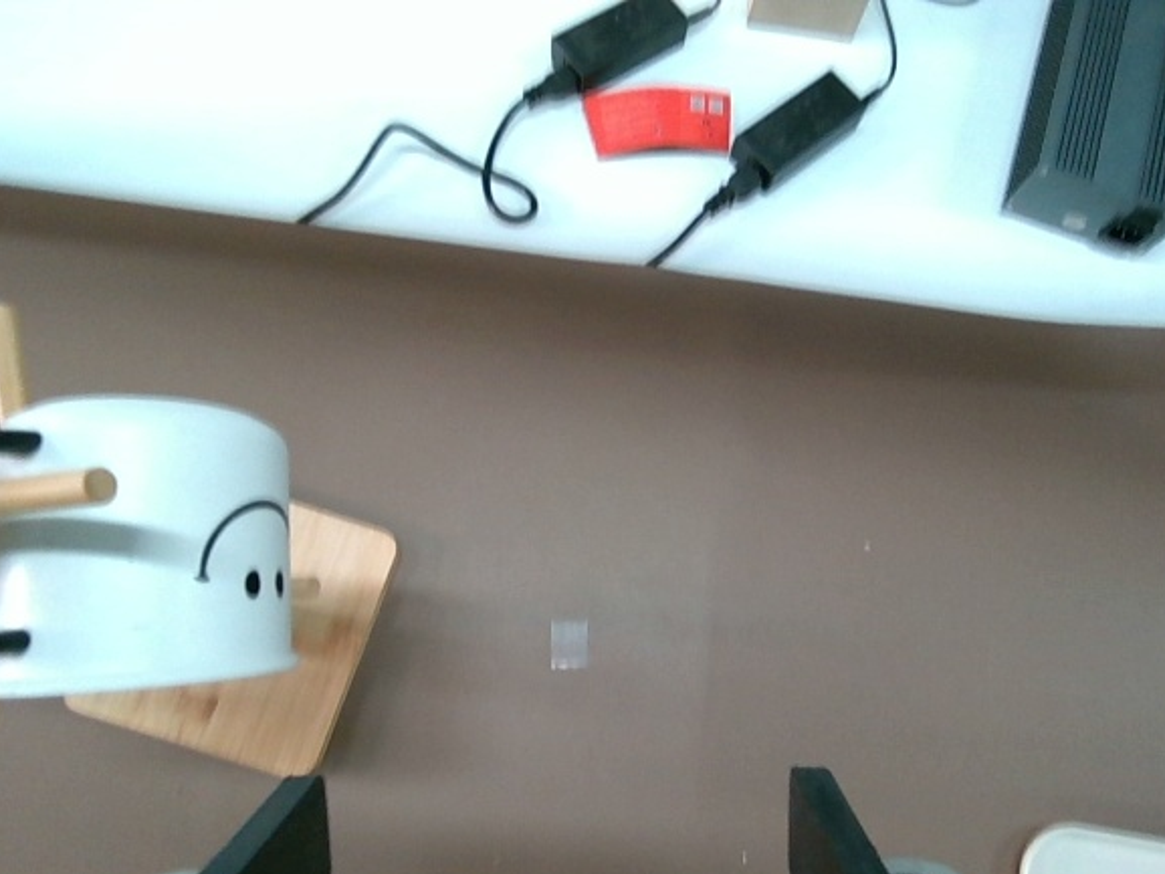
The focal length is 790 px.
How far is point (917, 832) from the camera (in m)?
0.499
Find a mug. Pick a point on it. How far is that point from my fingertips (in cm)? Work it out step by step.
Where the fingertips would meet: pixel (563, 789), depth ≈ 16.4 cm
Mug: pixel (158, 586), depth ≈ 22.9 cm
Forward = object depth − fingertip depth = 22.9 − 16.4 = 6.5 cm
Right of the fingertips ≈ -12.4 cm
Down from the fingertips ≈ -3.5 cm
Distance = √(forward² + right² + down²) = √(6.5² + (-12.4)² + (-3.5)²) = 14.4 cm
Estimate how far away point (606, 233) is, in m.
0.597
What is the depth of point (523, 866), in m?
0.476
